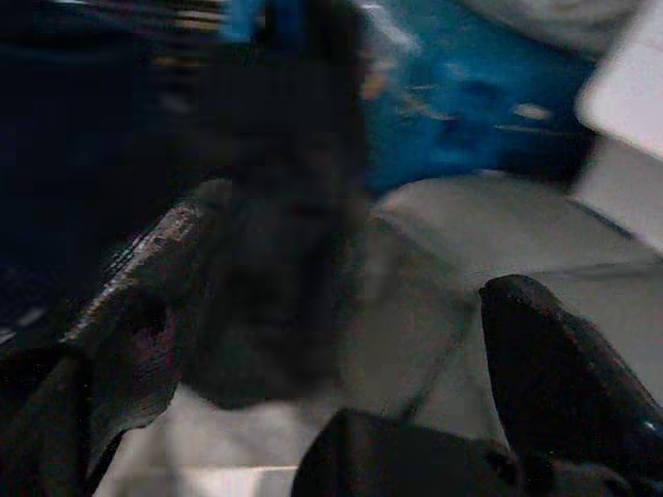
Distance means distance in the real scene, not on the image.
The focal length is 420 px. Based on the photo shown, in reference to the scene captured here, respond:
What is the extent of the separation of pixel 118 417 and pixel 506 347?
0.248 feet

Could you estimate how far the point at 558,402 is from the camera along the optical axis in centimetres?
7.3

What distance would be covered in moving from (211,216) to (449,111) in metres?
0.413

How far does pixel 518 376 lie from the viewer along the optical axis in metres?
0.085

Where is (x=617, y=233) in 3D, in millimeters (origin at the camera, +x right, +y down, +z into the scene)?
(305, -10, 445)

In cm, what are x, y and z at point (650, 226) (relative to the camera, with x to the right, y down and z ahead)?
(32.5, -1.7, 42.6)

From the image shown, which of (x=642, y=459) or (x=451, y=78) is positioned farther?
(x=451, y=78)

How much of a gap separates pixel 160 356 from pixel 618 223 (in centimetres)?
50.8

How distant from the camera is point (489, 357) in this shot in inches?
3.84

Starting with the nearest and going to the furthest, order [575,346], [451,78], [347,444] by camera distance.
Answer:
[347,444] → [575,346] → [451,78]

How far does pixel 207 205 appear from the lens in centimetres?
8.2

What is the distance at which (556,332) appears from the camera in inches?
3.02

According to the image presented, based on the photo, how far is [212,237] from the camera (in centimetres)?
7.7

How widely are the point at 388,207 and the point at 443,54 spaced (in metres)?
0.167

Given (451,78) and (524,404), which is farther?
(451,78)

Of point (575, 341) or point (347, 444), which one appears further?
point (575, 341)

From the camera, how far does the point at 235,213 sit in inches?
3.50

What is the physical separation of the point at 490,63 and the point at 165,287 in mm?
463

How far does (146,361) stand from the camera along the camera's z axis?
66 mm

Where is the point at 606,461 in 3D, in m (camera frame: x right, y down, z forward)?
(0.041, 0.033, 0.062)

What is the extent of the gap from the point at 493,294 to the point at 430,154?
39.6 cm

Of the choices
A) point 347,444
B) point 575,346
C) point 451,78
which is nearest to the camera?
point 347,444

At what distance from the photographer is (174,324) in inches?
2.67
